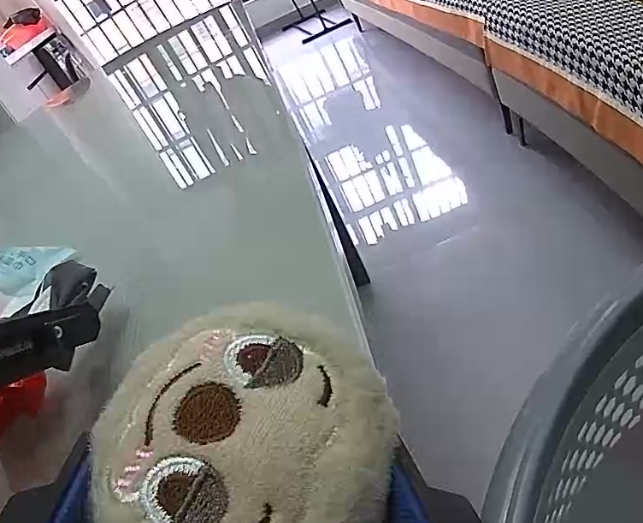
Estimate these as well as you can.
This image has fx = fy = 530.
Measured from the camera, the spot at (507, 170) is 141.6 centimeters away.
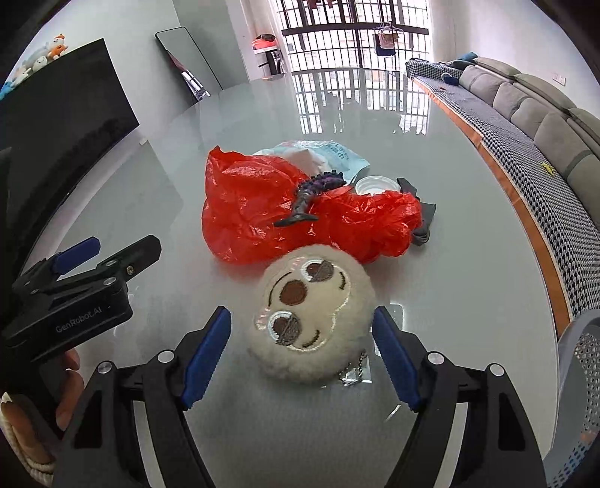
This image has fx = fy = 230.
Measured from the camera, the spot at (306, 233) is 14.2 centimeters away.
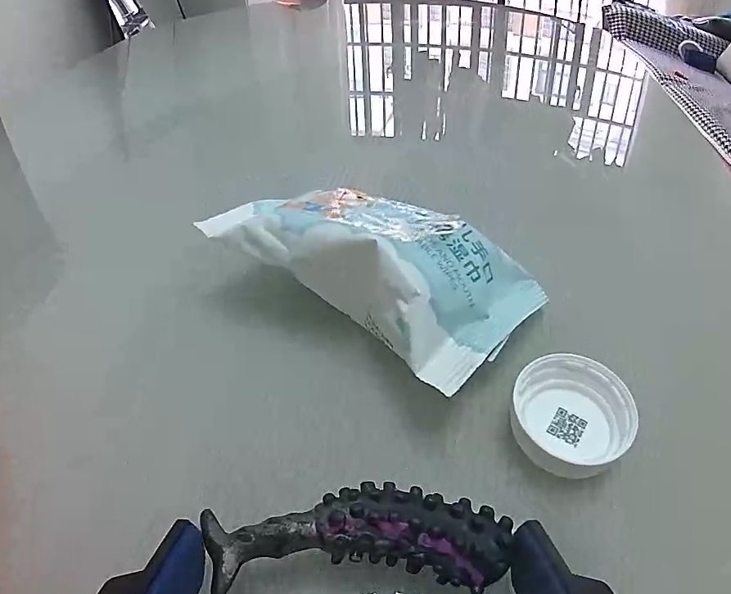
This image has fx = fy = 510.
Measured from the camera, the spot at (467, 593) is 10.4 centimeters away.
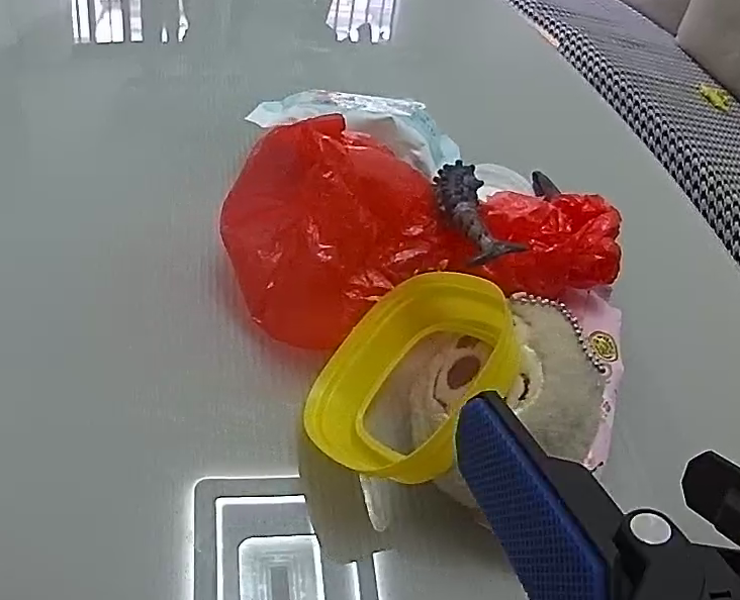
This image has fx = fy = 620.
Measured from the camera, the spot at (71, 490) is 18.0 centimeters away.
